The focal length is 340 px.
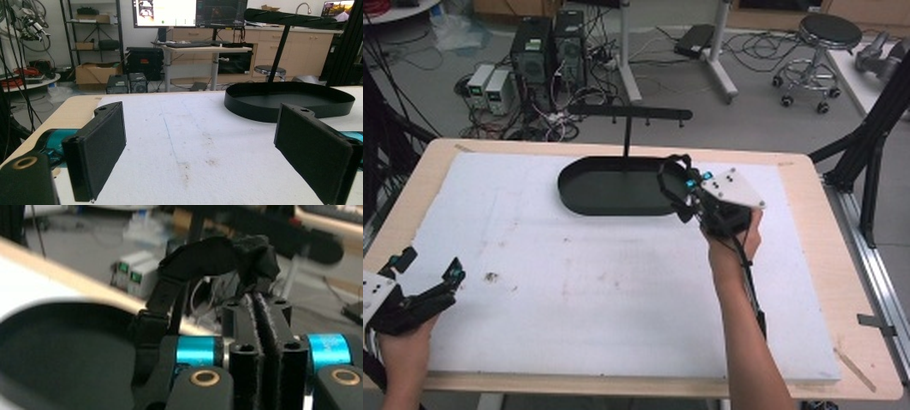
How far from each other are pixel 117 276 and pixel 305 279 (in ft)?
4.59

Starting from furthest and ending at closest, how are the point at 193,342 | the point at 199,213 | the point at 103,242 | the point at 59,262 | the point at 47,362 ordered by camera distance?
the point at 103,242
the point at 59,262
the point at 47,362
the point at 199,213
the point at 193,342

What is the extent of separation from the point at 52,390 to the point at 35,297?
0.17 m

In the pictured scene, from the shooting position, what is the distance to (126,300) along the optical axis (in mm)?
519

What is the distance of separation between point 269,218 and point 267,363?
202 mm

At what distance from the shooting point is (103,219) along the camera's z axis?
281.2 centimetres

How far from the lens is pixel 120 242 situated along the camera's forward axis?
2465mm

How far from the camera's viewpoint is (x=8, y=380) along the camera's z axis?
0.951 ft

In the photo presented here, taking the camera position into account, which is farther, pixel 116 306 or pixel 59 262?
pixel 59 262

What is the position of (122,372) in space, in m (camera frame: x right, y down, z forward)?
(-0.059, 0.067, 0.360)

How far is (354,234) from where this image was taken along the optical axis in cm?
121.6

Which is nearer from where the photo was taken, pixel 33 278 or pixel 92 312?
pixel 92 312

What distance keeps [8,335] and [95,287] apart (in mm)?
190

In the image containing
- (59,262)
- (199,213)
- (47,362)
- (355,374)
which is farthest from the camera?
(59,262)

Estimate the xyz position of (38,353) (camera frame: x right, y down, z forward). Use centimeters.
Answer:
(-14.4, 4.8, 36.6)

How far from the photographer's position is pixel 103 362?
1.212 feet

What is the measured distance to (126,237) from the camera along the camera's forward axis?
2564mm

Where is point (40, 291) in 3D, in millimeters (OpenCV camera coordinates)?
(-185, -22, 475)

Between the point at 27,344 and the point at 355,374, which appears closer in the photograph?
the point at 355,374

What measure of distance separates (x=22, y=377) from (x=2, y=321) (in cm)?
6.1

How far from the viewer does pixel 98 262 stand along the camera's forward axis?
2121 millimetres

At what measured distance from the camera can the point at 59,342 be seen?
385 millimetres

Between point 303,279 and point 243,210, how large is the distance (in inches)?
93.31
